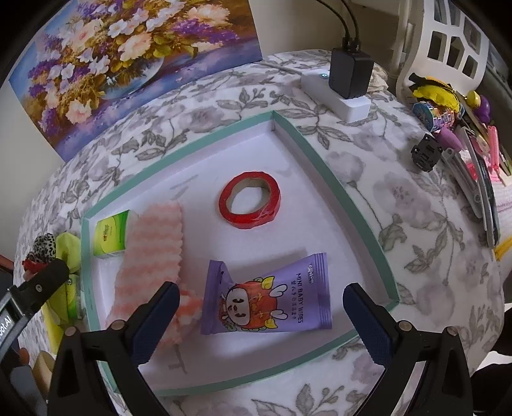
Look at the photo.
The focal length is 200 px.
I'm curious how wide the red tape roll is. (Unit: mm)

About 56 mm

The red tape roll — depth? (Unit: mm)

About 182 mm

